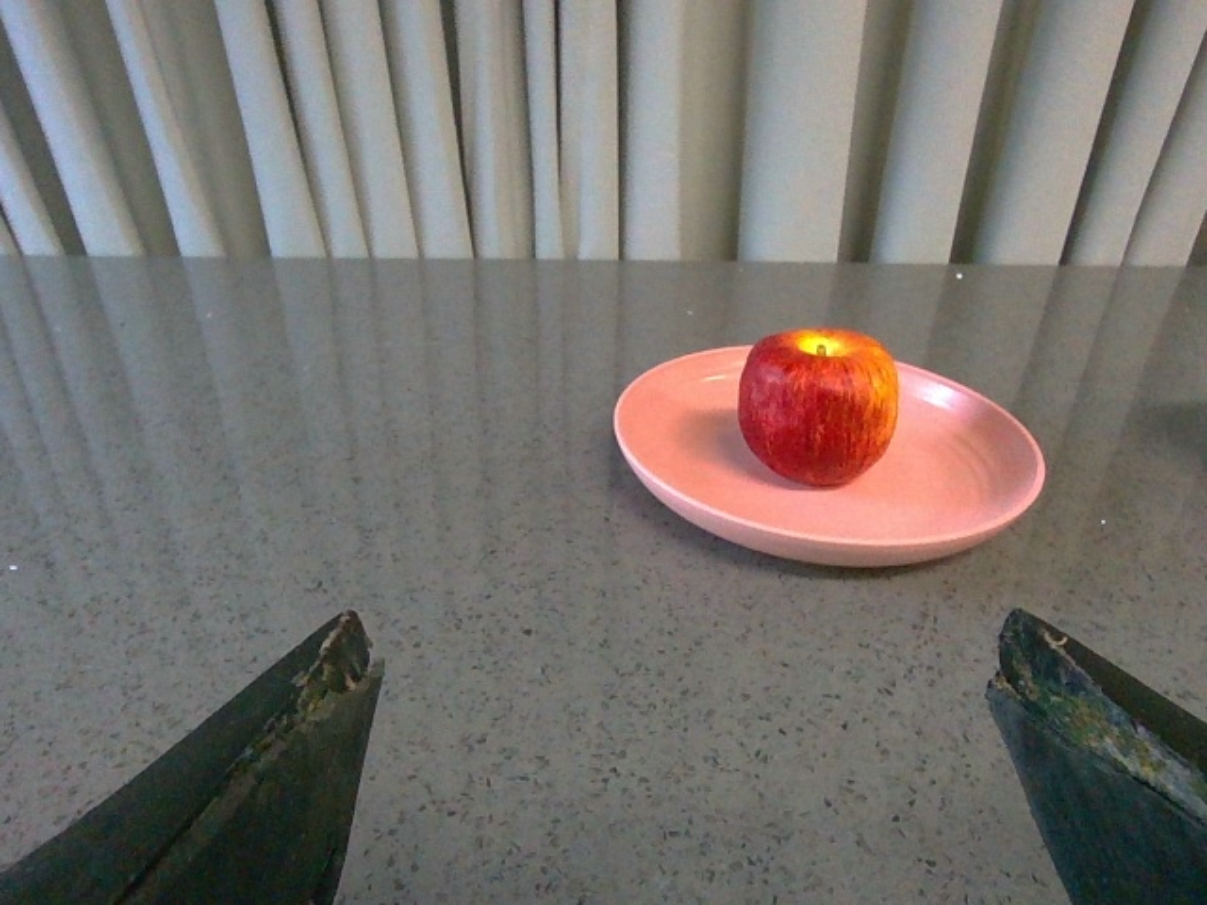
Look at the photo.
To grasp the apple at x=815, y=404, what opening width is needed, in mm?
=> Probably around 69 millimetres.
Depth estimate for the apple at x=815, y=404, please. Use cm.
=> That's 31.3 centimetres.
